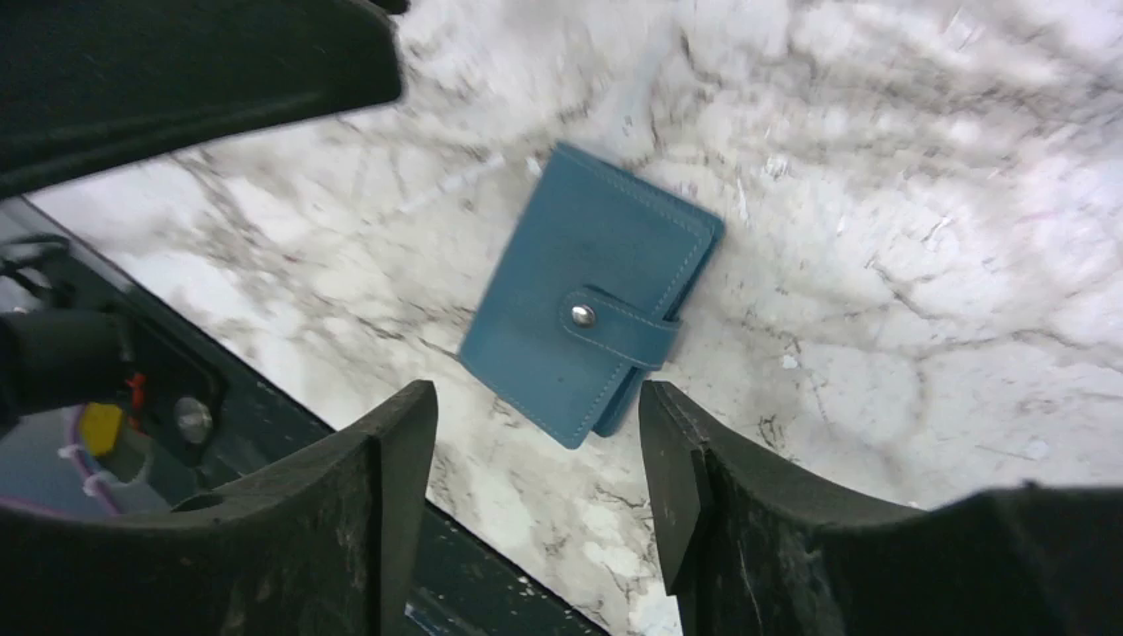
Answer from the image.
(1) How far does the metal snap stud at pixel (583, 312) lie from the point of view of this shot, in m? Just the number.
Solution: 0.226
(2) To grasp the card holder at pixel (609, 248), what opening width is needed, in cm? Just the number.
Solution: 8.0
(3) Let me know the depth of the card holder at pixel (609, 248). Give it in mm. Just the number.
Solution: 225
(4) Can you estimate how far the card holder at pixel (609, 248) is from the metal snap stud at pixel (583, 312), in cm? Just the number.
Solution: 2.7
